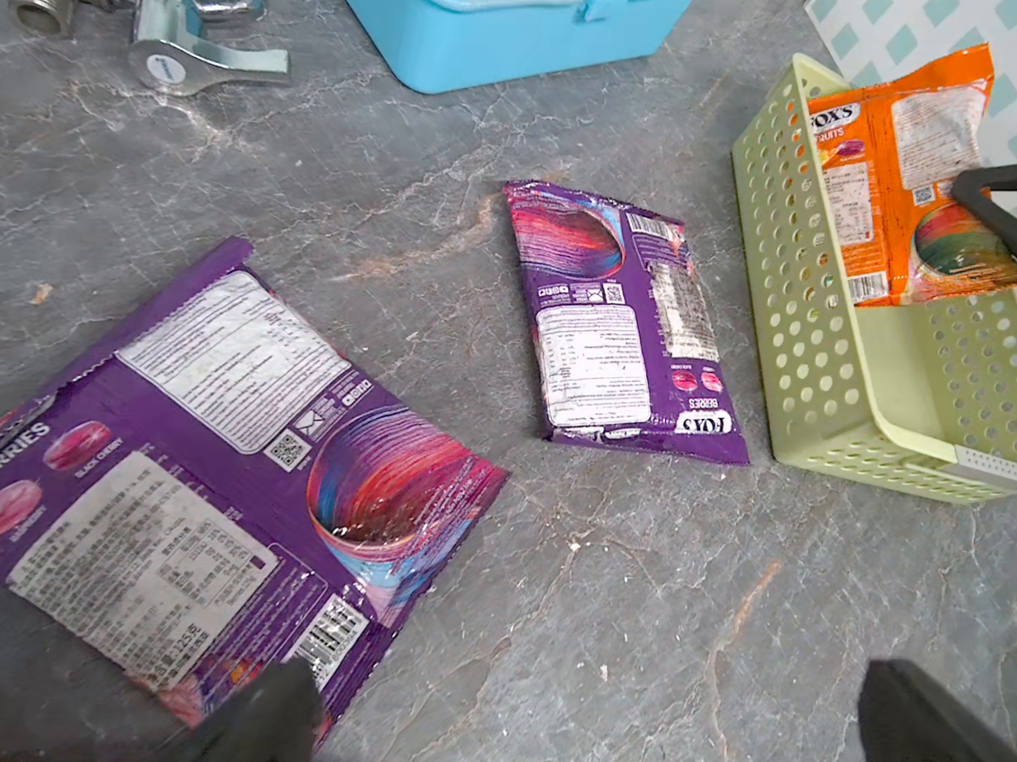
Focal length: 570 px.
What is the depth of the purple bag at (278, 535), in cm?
19.5
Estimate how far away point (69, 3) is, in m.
0.26
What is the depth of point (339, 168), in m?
0.31
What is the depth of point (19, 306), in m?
0.22
